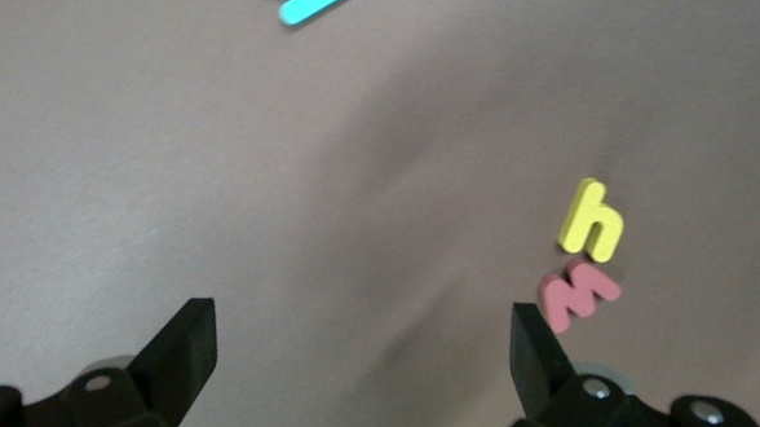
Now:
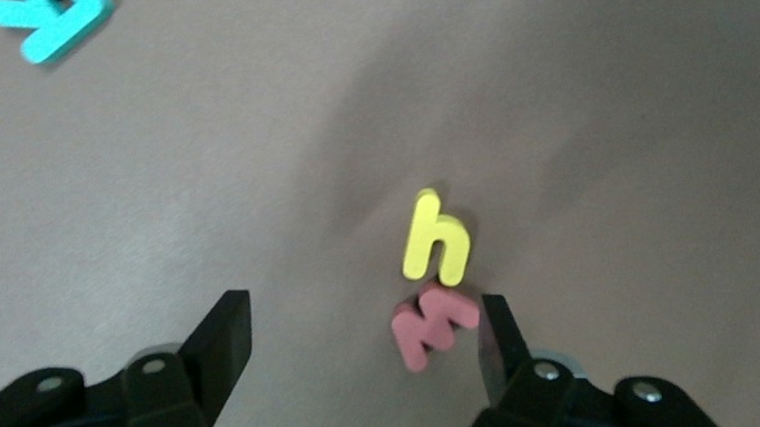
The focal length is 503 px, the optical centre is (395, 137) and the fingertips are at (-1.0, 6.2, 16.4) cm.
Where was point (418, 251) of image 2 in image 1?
[579, 229]
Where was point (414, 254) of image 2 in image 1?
[575, 231]
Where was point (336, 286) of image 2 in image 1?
[503, 238]
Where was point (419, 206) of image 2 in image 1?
[587, 191]
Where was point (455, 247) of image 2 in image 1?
[610, 230]
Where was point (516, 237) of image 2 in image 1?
[665, 227]
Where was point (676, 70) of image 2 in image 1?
out of view
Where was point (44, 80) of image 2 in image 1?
[292, 39]
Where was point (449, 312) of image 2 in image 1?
[594, 285]
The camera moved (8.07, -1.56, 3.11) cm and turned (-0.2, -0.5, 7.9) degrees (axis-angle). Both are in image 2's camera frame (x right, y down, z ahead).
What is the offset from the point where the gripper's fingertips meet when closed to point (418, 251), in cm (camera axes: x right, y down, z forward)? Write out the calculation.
Same point in image 1: (579, 229)
Lens distortion: small
Corrected for the turn = (579, 229) rotated by (0.2, 0.5, -7.9) degrees = (595, 201)
Disparity in x = 595 - 418 = 177 px
Pixels from centre = 595 - 395 = 200 px
Depth = (focal length · move right - pixels from centre · move ahead) / disparity = (503 · 8.07 - 200 · 3.11) / 177 = (4059.21 - 622) / 177 = 3437.21 / 177 = 19.4 cm
Right of the camera = (x - centre x) · depth / focal length = (418 - 395) · 19.4 / 503 = 0.9 cm
Down from the camera = (y - centre y) · depth / focal length = (251 - 137) · 19.4 / 503 = 4.4 cm
Offset = (right, down, depth) - fingertips = (0.9, 4.4, 19.4) - (-1.0, 6.2, 16.4) = (1.9, -1.8, 3.0) cm
Between the fingers? no
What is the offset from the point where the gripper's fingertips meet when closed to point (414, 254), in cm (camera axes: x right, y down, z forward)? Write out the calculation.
Same point in image 1: (575, 231)
Lens distortion: small
Corrected for the turn = (575, 231) rotated by (0.2, 0.5, -7.9) degrees = (591, 203)
Disparity in x = 591 - 414 = 177 px
Pixels from centre = 591 - 395 = 196 px
Depth = (focal length · move right - pixels from centre · move ahead) / disparity = (503 · 8.07 - 196 · 3.11) / 177 = (4059.21 - 609.56) / 177 = 3449.65 / 177 = 19.5 cm
Right of the camera = (x - centre x) · depth / focal length = (414 - 395) · 19.5 / 503 = 0.7 cm
Down from the camera = (y - centre y) · depth / focal length = (254 - 137) · 19.5 / 503 = 4.5 cm
Offset = (right, down, depth) - fingertips = (0.7, 4.5, 19.5) - (-1.0, 6.2, 16.4) = (1.7, -1.7, 3.1) cm
Between the fingers? no
